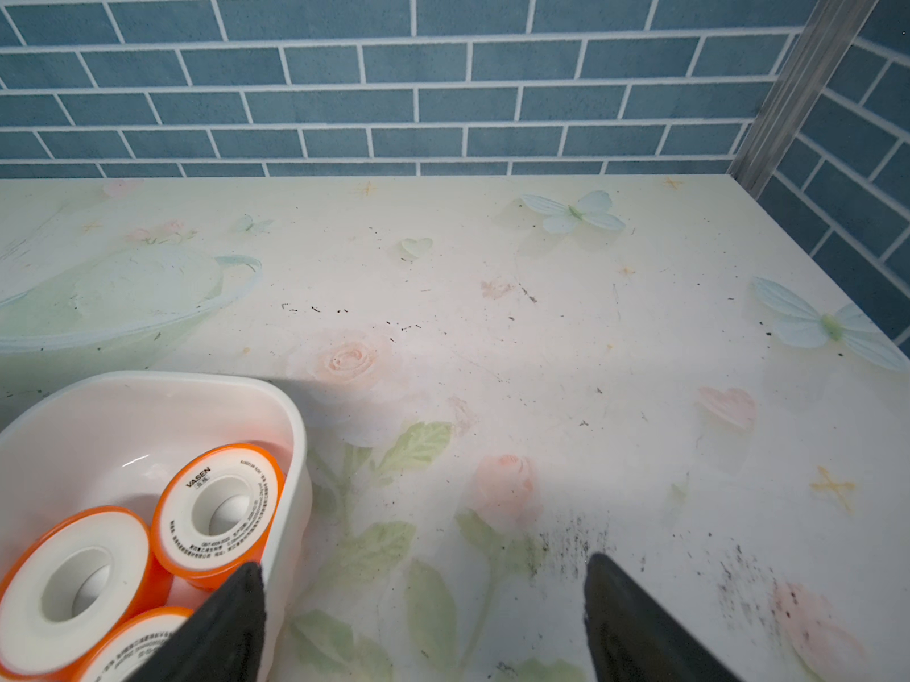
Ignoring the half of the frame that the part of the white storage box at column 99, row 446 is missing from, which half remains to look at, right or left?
left
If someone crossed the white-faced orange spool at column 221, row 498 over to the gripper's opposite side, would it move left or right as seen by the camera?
right
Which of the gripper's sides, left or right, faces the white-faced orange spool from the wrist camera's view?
left
